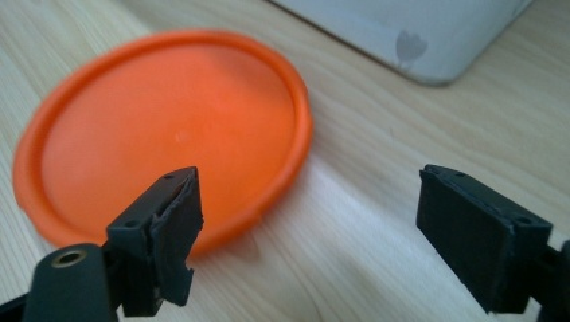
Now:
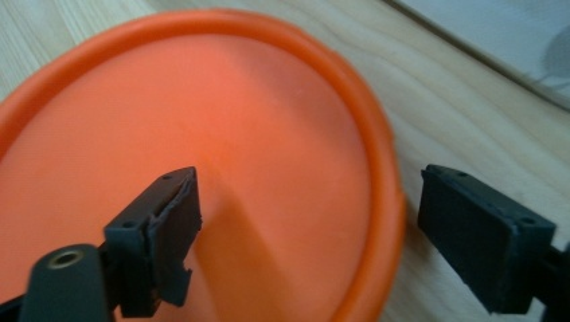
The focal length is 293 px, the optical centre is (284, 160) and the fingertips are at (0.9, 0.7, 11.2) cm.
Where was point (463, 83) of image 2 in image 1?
[358, 71]
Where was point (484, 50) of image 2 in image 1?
[368, 50]
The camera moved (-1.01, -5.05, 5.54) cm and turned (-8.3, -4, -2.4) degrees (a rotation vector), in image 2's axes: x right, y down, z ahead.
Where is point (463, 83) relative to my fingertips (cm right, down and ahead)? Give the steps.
Match in image 1: (358, 71)
Lens distortion: small
Without the rotation = (358, 71) rotated by (8.3, 4, 2.4) degrees = (390, 24)
Parallax in x = 390 - 463 = -73 px
Pixels from centre = 390 - 284 = 106 px
Depth = (focal length * move right - pixels from centre * move ahead) / parallax = (293 * (-1.01) - 106 * 5.54) / (-73) = (-295.93 - 587.24) / (-73) = -883.17 / (-73) = 12.1 cm
Right of the camera = (x - centre x) * depth / focal length = (463 - 284) * 12.1 / 293 = 7.4 cm
Down from the camera = (y - centre y) * depth / focal length = (83 - 160) * 12.1 / 293 = -3.2 cm
Offset = (right, down, depth) - fingertips = (7.4, -3.2, 12.1) - (0.9, 0.7, 11.2) = (6.5, -3.9, 0.9) cm
Between the fingers? no
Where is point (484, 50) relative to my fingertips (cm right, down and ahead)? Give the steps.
Match in image 1: (368, 50)
Lens distortion: small
Without the rotation = (368, 50) rotated by (8.3, 4, 2.4) degrees = (403, -1)
Parallax in x = 403 - 484 = -81 px
Pixels from centre = 403 - 284 = 119 px
Depth = (focal length * move right - pixels from centre * move ahead) / parallax = (293 * (-1.01) - 119 * 5.54) / (-81) = (-295.93 - 659.26) / (-81) = -955.19 / (-81) = 11.8 cm
Right of the camera = (x - centre x) * depth / focal length = (484 - 284) * 11.8 / 293 = 8.1 cm
Down from the camera = (y - centre y) * depth / focal length = (50 - 160) * 11.8 / 293 = -4.4 cm
Offset = (right, down, depth) - fingertips = (8.1, -4.4, 11.8) - (0.9, 0.7, 11.2) = (7.2, -5.1, 0.6) cm
Between the fingers? no
